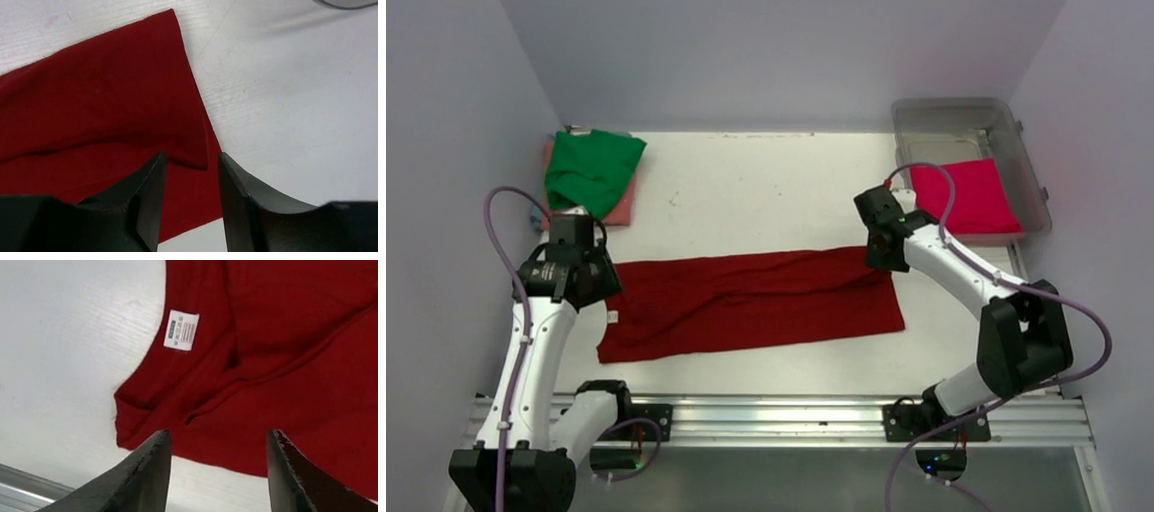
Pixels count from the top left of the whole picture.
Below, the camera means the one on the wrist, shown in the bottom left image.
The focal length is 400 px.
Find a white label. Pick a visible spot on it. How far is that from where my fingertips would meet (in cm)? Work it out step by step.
Where the fingertips would meet: at (219, 432), depth ≈ 14.8 cm
White label: at (181, 330), depth ≈ 26.7 cm
Ahead = object depth - fingertip depth = 26.7 - 14.8 = 11.9 cm
Right of the fingertips ≈ -3.2 cm
Down from the fingertips ≈ -5.0 cm
Total distance = √(ahead² + right² + down²) = √(11.9² + (-3.2)² + (-5.0)²) = 13.3 cm
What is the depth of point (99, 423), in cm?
29.8
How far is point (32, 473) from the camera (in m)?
0.31
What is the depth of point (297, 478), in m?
0.10
